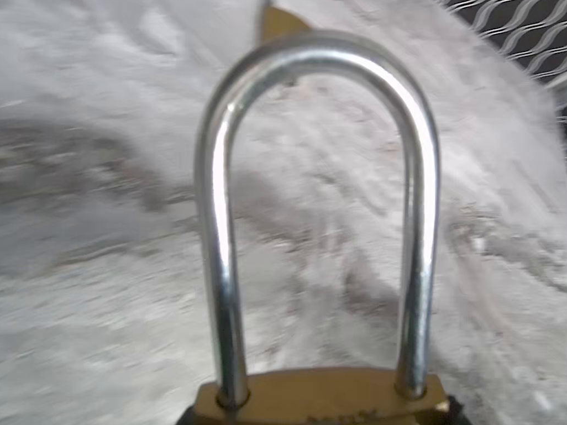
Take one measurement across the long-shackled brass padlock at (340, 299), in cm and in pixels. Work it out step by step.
Real size ≈ 4.5 cm
Edge pixels: (208, 299), (430, 299)
Apparent size = 430 - 208 = 222 px
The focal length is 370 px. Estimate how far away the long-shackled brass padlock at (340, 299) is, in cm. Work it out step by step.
Distance from the camera = focal length * real size / apparent size = 370 * 4.5 / 222 = 7.5 cm
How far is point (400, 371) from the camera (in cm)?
8.2
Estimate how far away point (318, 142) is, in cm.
31.3
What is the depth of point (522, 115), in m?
0.573
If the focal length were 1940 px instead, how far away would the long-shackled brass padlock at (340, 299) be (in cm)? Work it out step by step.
Distance from the camera = focal length * real size / apparent size = 1940 * 4.5 / 222 = 39.3 cm
